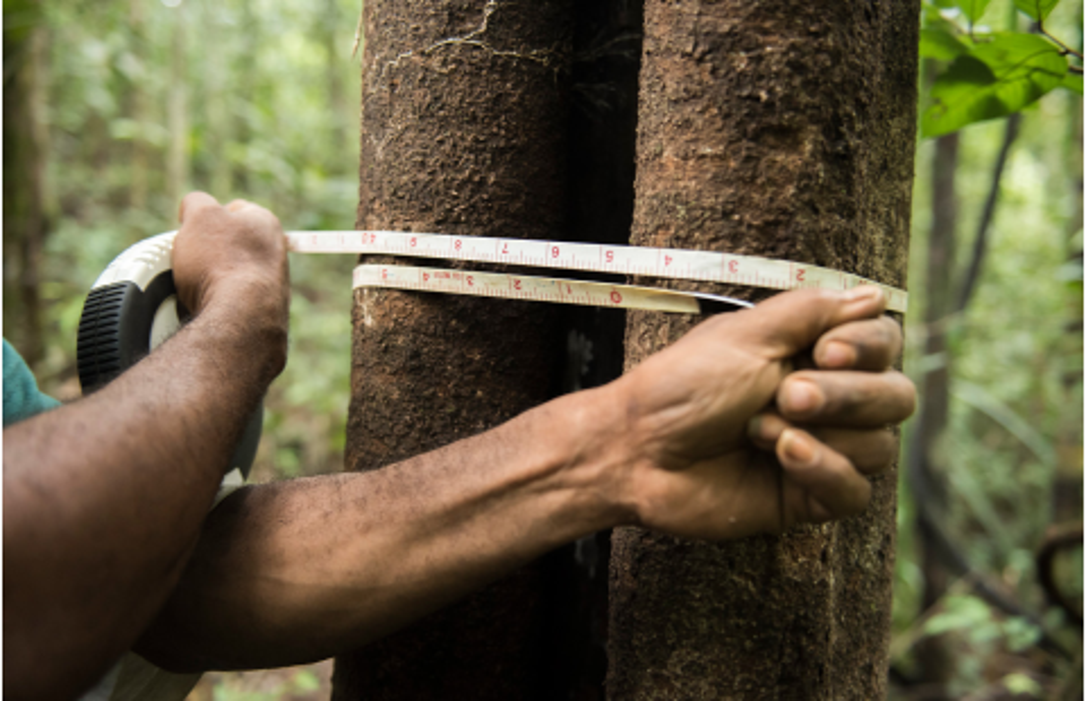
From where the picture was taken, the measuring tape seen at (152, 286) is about 42.5 cm away.
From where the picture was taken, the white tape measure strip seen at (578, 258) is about 36.0 cm away.
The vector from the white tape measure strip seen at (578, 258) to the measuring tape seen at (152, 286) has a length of 22.0 cm.
